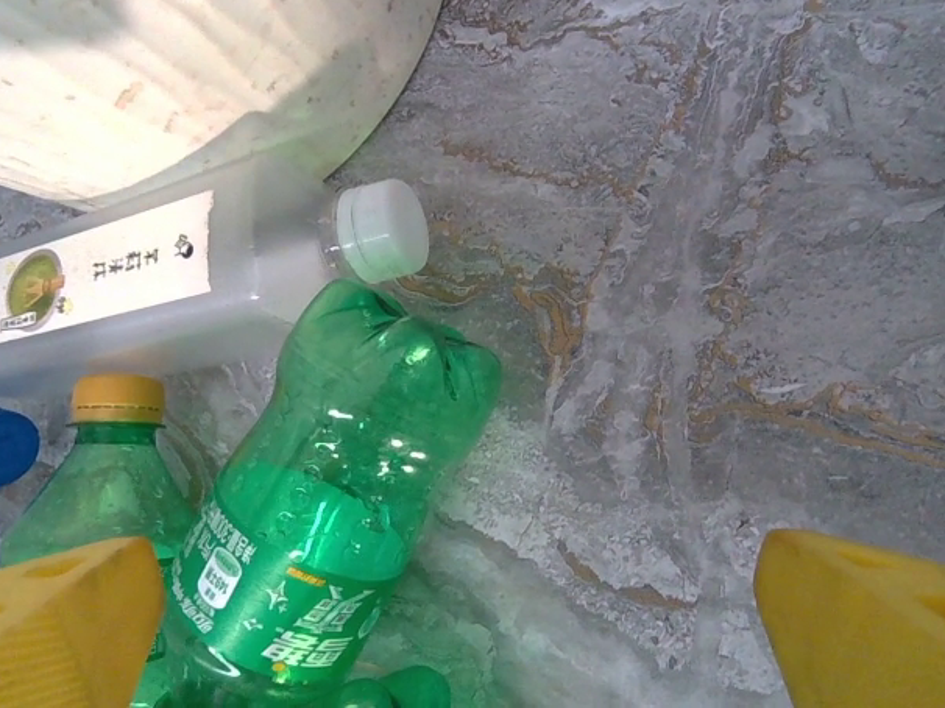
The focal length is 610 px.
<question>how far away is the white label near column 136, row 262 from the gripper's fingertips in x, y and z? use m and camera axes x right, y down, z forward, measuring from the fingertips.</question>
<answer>(-0.102, -0.058, 0.100)</answer>
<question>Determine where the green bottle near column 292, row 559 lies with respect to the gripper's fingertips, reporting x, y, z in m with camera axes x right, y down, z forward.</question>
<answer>(-0.041, 0.021, 0.058)</answer>
